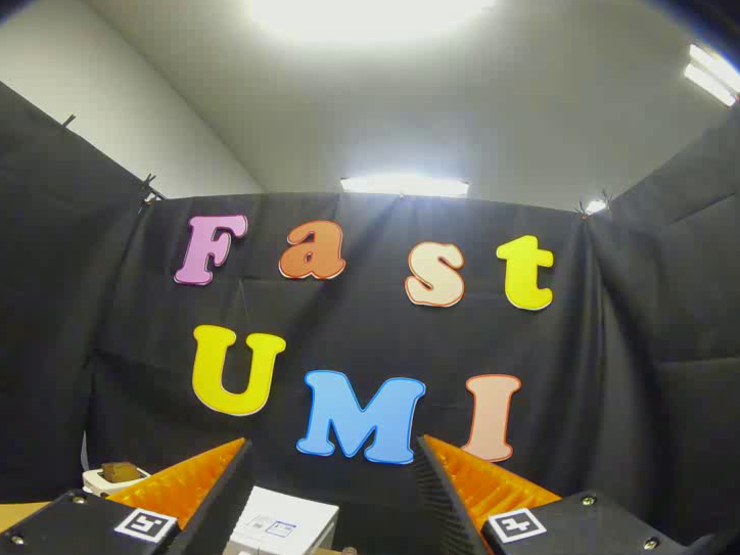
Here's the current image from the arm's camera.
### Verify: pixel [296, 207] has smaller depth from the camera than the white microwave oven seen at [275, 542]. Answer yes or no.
no

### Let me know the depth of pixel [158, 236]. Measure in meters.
Pixel [158, 236] sits about 1.139m away.

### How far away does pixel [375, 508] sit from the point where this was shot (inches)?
26.9in or so.

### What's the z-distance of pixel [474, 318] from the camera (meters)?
Maybe 0.893m.

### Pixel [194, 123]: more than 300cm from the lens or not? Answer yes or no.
no

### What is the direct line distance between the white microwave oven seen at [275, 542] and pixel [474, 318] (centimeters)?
Close to 80.5cm.

